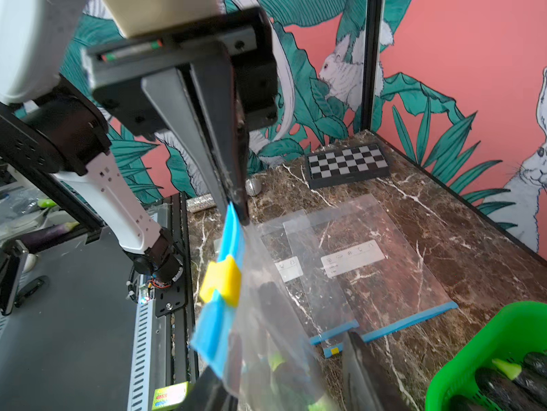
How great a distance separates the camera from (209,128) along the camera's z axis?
4.57 inches

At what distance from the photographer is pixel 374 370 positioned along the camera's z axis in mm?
68

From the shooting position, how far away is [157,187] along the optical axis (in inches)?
31.75

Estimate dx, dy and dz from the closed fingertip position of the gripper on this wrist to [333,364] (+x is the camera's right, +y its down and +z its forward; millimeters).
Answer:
(100, 212, 306)

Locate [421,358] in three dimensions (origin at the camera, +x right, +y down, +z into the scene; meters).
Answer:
(0.257, 0.247, 0.375)

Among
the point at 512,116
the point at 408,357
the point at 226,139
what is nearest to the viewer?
the point at 226,139

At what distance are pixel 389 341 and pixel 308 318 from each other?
0.506ft

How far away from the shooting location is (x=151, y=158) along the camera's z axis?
0.744 m

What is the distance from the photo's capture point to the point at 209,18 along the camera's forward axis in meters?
0.131

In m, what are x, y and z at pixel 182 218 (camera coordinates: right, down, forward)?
(-0.282, 0.039, 0.745)

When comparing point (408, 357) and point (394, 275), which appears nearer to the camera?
point (408, 357)

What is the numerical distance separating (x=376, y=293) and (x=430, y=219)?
0.790 feet

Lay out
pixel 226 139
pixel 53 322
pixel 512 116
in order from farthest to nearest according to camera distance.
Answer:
pixel 53 322 > pixel 512 116 > pixel 226 139

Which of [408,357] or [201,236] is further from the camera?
[201,236]

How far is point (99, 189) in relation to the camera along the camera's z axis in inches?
15.10

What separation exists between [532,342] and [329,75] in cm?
75.6

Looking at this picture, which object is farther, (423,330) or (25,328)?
(25,328)

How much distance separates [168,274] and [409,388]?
0.528 m

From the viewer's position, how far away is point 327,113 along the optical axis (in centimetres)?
82.3

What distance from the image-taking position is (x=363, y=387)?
0.066 meters

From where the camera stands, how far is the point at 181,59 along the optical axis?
12.0 cm

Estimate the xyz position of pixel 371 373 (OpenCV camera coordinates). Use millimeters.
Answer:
(30, 48, 68)

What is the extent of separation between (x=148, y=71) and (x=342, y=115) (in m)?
0.830

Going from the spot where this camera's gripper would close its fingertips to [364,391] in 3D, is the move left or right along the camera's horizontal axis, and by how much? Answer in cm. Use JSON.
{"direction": "right", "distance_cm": 2.0}

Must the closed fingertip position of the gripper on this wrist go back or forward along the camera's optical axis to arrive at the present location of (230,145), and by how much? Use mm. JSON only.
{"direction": "forward", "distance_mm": 21}

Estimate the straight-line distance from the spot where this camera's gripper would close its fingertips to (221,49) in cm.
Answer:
13.5

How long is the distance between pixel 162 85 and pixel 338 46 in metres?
0.752
